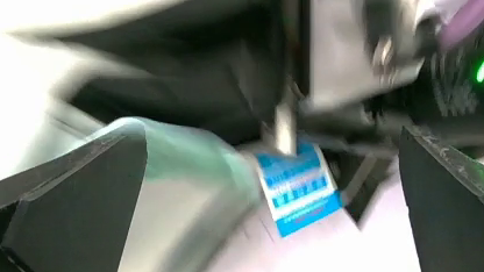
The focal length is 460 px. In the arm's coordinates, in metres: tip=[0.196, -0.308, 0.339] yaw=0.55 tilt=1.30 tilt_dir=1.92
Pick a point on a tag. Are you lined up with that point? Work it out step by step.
Tag: at (301, 195)
Going straight down, the gripper lands at: (68, 205)
Offset right in the picture ≈ 0.114 m
Offset up in the picture ≈ 0.000 m
Picture right, in the arm's axes = (cos(yaw), sin(yaw)) = (cos(0.55), sin(0.55)) = (0.853, 0.523)
Picture up, in the arm's axes = (-sin(yaw), cos(yaw)) = (-0.523, 0.853)
Move = offset right × picture right + offset up × picture up = 0.114 × (0.853, 0.523) + 0.000 × (-0.523, 0.853) = (0.097, 0.060) m
Goal = tip + move = (0.196, -0.308) + (0.097, 0.060) = (0.293, -0.248) m
Length of the move = √(0.097² + 0.060²) = 0.114 m
Lined up (within 0.02 m)? 0.114 ≥ 0.02, so no
